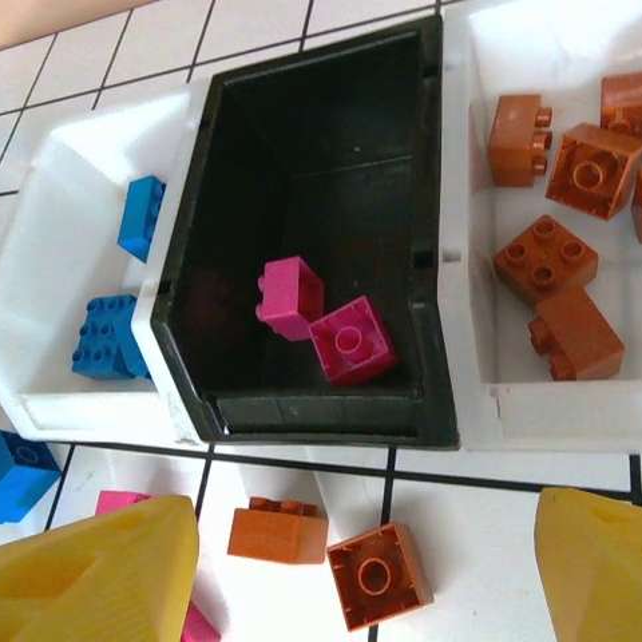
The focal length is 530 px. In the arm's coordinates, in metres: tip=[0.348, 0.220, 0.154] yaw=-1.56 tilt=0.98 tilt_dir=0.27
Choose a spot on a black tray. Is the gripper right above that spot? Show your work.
Black tray: at (312, 134)
Going straight down, the gripper lands at: (490, 561)
Error right in the image ≈ -0.062 m
Error up in the image ≈ 0.214 m
Image right, in the arm's axes = (cos(yaw), sin(yaw)) = (cos(-1.56), sin(-1.56)) = (0.011, -1.000)
Image up, in the arm's axes = (-sin(yaw), cos(yaw)) = (1.000, 0.011)
Move = error right × image right + error up × image up = -0.062 × (0.011, -1.000) + 0.214 × (1.000, 0.011) = (0.213, 0.064) m
Target = tip + move = (0.348, 0.220) + (0.213, 0.064) = (0.561, 0.284) m
Length of the move = √(0.213² + 0.064²) = 0.222 m
Lined up (within 0.02 m)? 0.222 ≥ 0.02, so no
